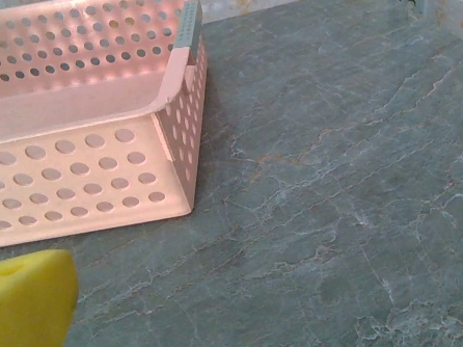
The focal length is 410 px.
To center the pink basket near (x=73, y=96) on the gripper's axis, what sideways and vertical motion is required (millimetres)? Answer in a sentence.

The in-plane displacement from the gripper axis to the pink basket near (x=73, y=96) amounts to 193 millimetres left and 74 millimetres down.

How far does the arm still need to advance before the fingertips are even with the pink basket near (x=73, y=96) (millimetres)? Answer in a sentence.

The forward distance from the fingertips along the tool axis to the pink basket near (x=73, y=96) is 279 millimetres.

